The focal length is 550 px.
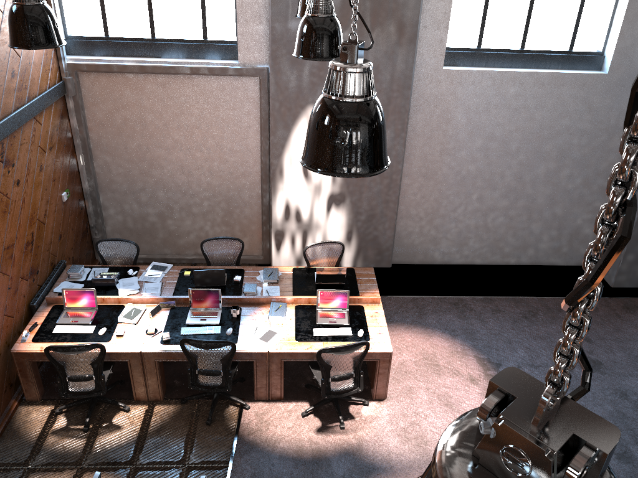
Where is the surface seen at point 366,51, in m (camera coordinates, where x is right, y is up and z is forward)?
(0.61, 2.42, 7.13)

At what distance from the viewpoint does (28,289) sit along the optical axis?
6.52 meters

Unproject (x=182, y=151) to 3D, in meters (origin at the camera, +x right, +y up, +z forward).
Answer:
(-1.99, 1.27, 8.04)

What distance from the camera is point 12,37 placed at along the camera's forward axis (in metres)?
4.50

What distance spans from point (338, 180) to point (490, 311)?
9.62 ft

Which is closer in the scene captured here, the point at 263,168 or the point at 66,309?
the point at 66,309

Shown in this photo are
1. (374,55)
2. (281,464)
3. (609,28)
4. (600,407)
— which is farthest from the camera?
(609,28)

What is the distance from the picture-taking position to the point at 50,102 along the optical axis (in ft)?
22.8

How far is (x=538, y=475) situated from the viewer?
0.56 m

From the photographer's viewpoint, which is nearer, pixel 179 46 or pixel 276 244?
pixel 179 46

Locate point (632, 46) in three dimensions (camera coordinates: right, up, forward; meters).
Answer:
(4.29, 2.64, 7.56)

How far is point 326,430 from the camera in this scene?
6.03 metres

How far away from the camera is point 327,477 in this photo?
5510 mm

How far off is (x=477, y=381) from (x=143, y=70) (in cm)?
590

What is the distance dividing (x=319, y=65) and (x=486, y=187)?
10.6 ft

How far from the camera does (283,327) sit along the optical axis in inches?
252

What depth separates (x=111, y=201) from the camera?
8381 millimetres

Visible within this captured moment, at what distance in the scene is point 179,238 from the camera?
8740 mm

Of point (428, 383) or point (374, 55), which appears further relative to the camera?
point (374, 55)

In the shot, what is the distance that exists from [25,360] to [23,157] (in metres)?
2.29

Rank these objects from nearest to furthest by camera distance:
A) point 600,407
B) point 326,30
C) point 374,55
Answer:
1. point 326,30
2. point 600,407
3. point 374,55

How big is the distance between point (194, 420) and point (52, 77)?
4677 mm

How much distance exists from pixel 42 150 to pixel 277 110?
3.00 metres
